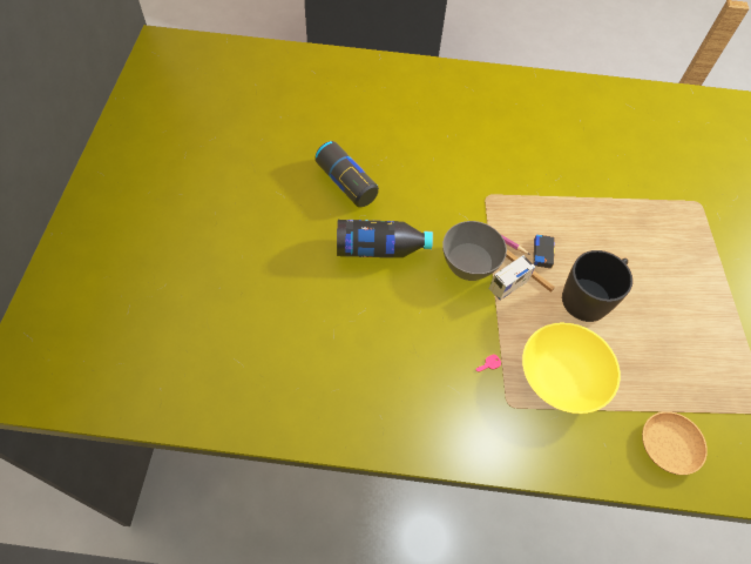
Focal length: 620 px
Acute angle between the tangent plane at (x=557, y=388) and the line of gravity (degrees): 89
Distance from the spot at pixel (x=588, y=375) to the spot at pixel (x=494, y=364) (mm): 147
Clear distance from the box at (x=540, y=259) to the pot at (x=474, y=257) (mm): 62
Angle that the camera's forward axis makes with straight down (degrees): 31
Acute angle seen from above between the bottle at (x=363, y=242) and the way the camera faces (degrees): 87
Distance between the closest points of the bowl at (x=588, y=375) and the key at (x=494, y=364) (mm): 40
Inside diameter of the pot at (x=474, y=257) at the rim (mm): 104
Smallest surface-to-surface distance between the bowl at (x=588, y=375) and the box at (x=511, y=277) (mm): 85
